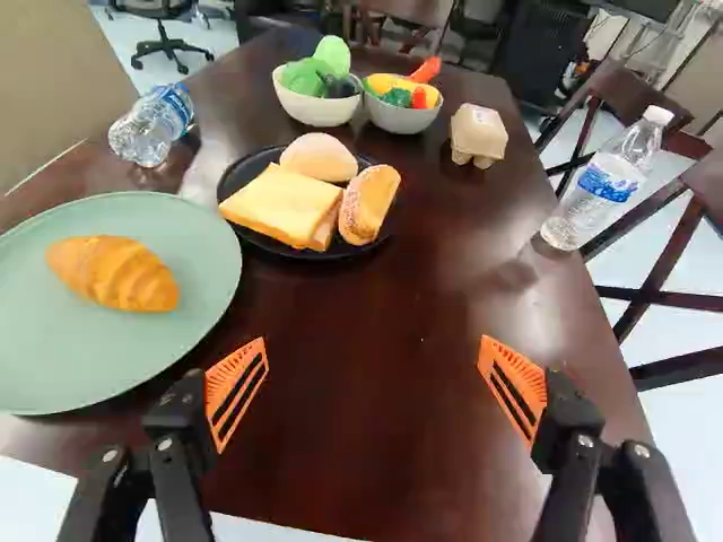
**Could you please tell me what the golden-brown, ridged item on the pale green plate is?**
It looks like a croissant, possibly a toy one.

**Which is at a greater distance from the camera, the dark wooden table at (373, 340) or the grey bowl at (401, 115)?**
grey bowl

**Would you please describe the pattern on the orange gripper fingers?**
They have thin ribbed lines along with dark lengthwise stripes.

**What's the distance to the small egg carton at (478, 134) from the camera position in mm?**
485

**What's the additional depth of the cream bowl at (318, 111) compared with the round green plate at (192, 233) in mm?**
163

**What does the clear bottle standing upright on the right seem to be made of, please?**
Clear plastic

